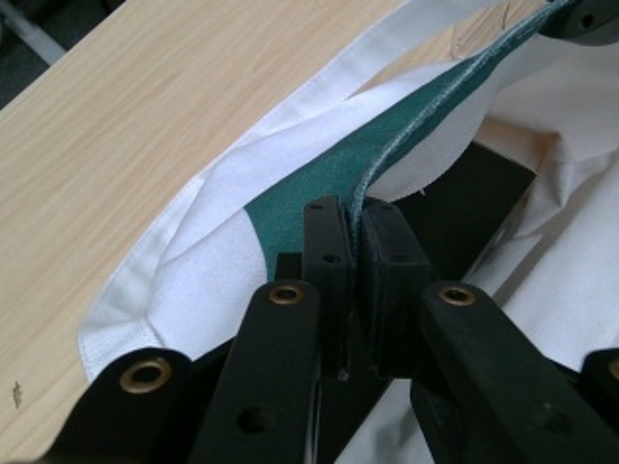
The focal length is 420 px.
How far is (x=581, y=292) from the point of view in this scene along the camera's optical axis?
193 millimetres

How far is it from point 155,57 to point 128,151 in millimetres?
94

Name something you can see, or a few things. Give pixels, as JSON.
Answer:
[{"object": "green stitched hem", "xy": [374, 159]}]

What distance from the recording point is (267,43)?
0.34 m

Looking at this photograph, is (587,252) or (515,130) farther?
(515,130)

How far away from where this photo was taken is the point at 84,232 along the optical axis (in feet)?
0.99

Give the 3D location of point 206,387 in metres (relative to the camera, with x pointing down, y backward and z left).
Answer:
(0.025, -0.067, 0.016)

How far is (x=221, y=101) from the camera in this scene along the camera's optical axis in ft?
1.06

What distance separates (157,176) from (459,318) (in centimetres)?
28.1

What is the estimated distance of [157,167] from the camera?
312 mm

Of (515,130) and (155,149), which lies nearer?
(515,130)

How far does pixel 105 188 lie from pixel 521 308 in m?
0.28

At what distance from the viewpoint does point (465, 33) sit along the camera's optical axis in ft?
0.97

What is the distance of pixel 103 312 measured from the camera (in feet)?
0.87

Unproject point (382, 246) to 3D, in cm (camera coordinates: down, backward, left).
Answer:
(0.3, -8.5, -1.5)

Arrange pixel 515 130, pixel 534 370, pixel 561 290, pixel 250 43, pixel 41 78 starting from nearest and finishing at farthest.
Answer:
pixel 534 370 → pixel 561 290 → pixel 515 130 → pixel 250 43 → pixel 41 78

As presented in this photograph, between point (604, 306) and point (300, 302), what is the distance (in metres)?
0.18

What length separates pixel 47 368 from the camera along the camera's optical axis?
0.871 ft
